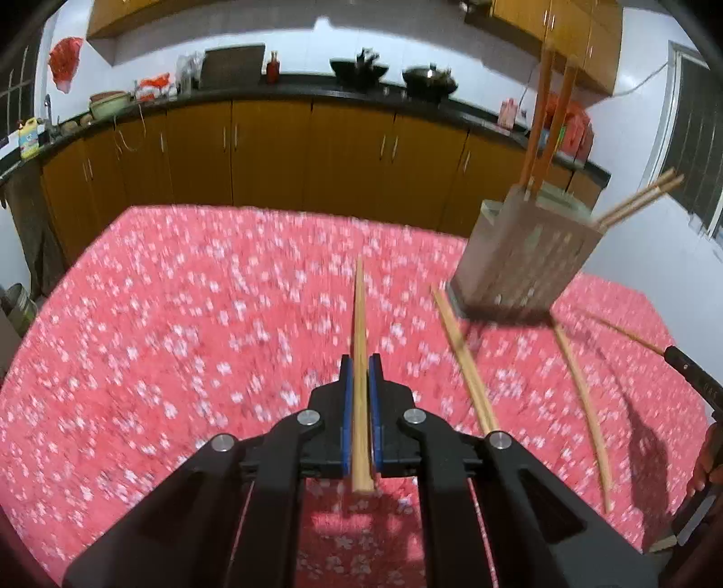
camera to pixel (432, 62) distance pls
In meters, please. Answer in a sentence. Answer: The camera sees pixel (432, 62) at a depth of 1.254 m.
I need to know: is pixel (357, 117) over 0.5 m from the camera? (yes/no) Answer: yes
Pixel (279, 408) and pixel (304, 175): which of them is farther from the lens? Answer in a sentence. Answer: From the camera's viewpoint, the farther of pixel (279, 408) and pixel (304, 175) is pixel (304, 175).
Of pixel (265, 85) and pixel (355, 496), which is a longer way from the camera? Answer in a sentence. Answer: Checking pixel (265, 85) against pixel (355, 496), the farther from the camera turns out to be pixel (265, 85).
Determine the distance from pixel (456, 334) to pixel (355, 496). In meters, please. Answer in a sentence. Answer: Between pixel (456, 334) and pixel (355, 496), the distance is 0.172 m.
0.1 m — is pixel (456, 334) closer than that to the camera? (yes/no) Answer: no
In the actual world, pixel (357, 117) is how far from pixel (265, 85) in meters? Answer in a sentence. Answer: Taking depth into account, pixel (357, 117) and pixel (265, 85) are 0.634 m apart.
